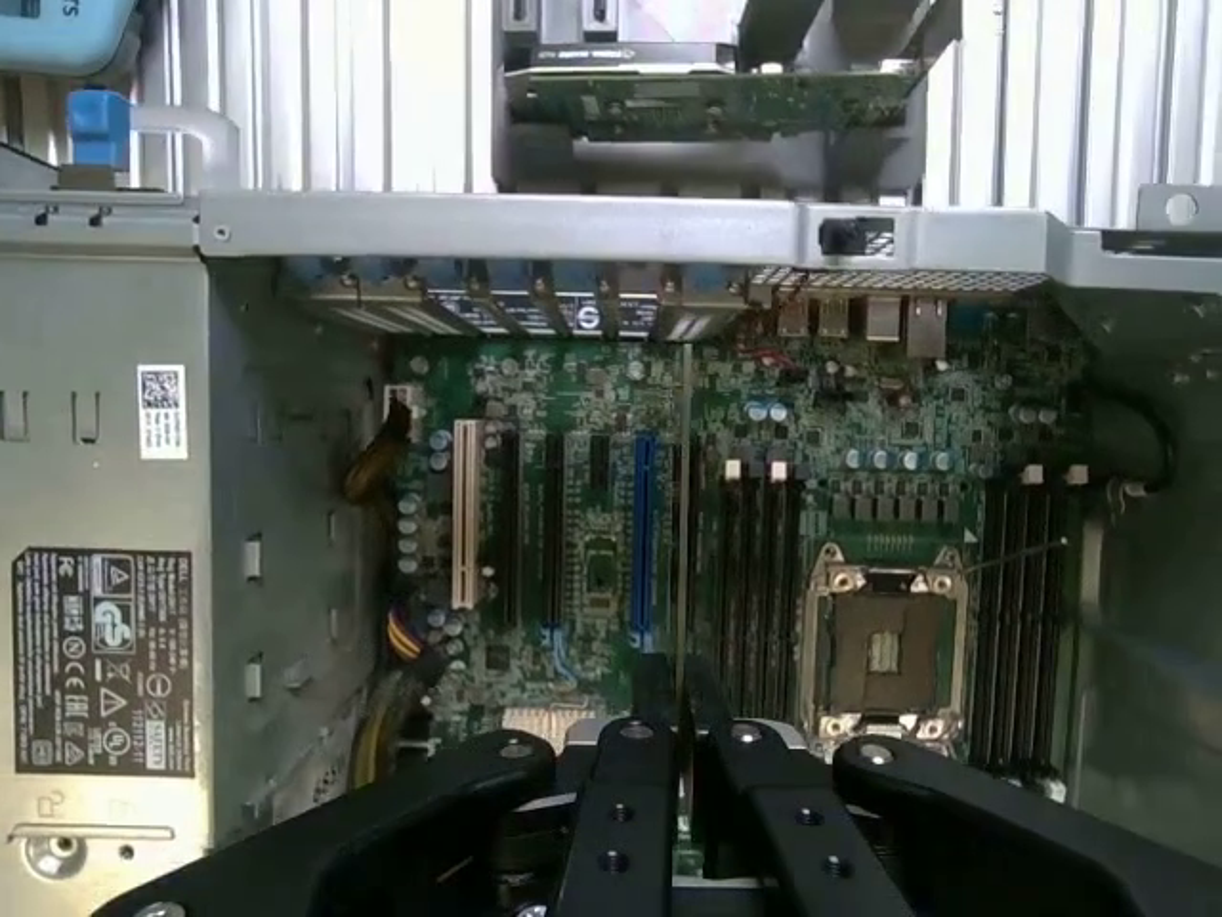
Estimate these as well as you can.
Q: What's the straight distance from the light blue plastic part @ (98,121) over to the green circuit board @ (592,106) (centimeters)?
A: around 17.7 cm
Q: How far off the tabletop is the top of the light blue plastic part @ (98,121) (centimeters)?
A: around 15.6 cm
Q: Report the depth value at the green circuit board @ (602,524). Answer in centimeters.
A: around 35.3 cm
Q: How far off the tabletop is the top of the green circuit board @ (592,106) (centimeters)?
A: around 7.9 cm
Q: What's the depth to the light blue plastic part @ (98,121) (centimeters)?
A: around 20.2 cm
